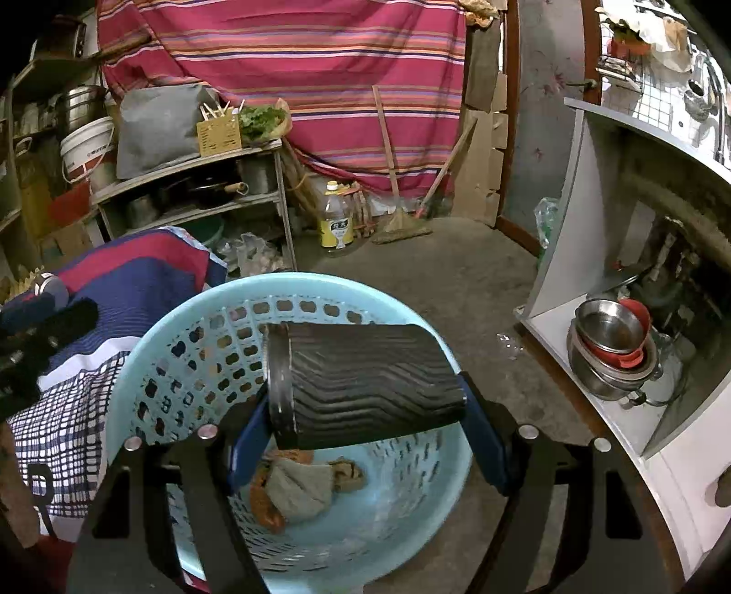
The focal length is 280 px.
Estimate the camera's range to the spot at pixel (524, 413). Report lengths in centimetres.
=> 63.9 centimetres.
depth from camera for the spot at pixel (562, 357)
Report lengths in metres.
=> It's 0.617 metres away.
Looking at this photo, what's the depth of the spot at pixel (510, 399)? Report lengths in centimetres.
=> About 68.0 centimetres from the camera.
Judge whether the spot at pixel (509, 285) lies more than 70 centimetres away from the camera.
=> yes
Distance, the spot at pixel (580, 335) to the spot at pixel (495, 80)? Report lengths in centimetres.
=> Around 141.5 centimetres.
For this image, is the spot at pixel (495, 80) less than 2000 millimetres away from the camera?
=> yes
